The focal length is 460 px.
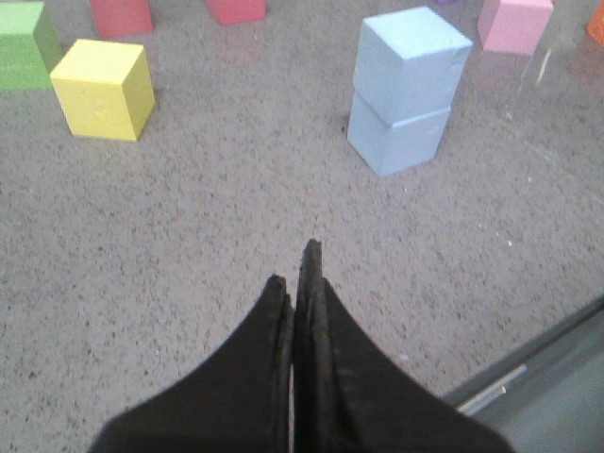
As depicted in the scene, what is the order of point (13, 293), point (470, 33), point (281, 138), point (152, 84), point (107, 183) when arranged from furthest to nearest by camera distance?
point (470, 33)
point (152, 84)
point (281, 138)
point (107, 183)
point (13, 293)

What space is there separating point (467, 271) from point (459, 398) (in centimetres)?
9.3

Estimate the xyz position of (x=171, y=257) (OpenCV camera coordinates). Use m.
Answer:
(-0.098, 0.039, 0.347)

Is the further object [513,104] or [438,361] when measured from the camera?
[513,104]

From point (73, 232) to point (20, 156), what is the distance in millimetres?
109

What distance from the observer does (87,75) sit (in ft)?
1.27

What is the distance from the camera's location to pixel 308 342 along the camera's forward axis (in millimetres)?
92

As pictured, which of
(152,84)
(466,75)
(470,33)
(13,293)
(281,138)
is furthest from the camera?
(470,33)

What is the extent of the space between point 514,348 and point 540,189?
0.17 metres

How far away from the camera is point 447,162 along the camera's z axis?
0.43 metres

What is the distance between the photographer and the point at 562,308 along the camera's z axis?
0.34 m

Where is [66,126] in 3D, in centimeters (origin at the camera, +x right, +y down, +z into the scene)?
(-22.1, -7.4, 43.7)

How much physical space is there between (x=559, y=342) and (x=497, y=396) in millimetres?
74

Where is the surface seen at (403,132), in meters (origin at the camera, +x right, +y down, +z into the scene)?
(0.083, -0.060, 0.381)

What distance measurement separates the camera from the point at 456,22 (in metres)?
0.61

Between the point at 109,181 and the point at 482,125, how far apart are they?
1.184 feet

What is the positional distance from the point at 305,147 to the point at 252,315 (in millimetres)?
350

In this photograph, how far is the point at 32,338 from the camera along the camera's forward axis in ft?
0.99

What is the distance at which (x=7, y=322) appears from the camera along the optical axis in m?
0.31

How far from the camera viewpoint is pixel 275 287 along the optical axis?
11.1 cm

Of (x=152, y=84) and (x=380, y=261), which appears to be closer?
(x=380, y=261)

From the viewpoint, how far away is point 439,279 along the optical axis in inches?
13.63

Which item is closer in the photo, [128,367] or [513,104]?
[128,367]
